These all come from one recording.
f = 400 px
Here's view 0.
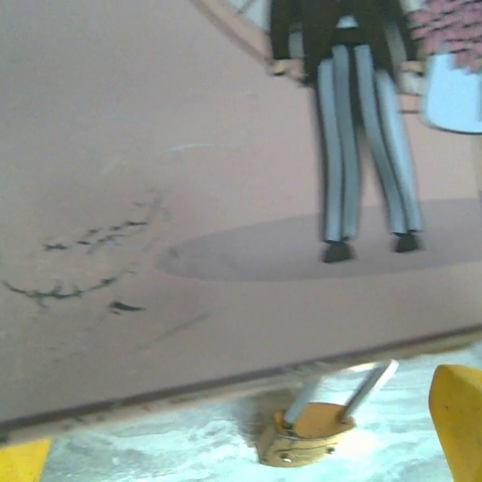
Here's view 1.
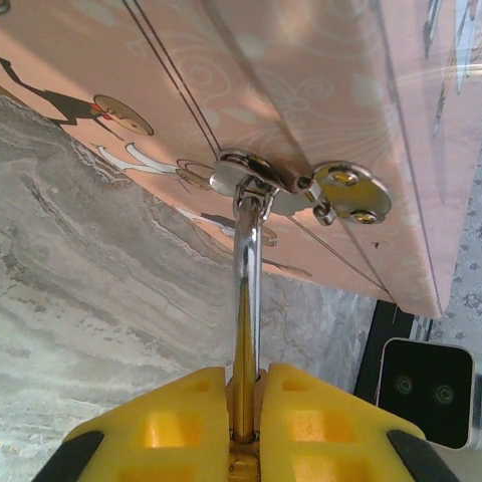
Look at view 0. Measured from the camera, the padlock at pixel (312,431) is thirteen centimetres away.
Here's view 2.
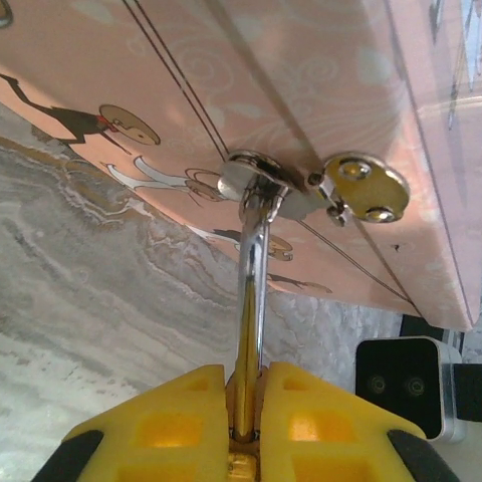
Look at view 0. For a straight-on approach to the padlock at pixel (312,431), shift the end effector two centimetres to the right and four centimetres down.
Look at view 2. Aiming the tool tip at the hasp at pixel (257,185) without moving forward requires zero centimetres to the right and five centimetres up.
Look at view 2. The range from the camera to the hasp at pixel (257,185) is eight centimetres.
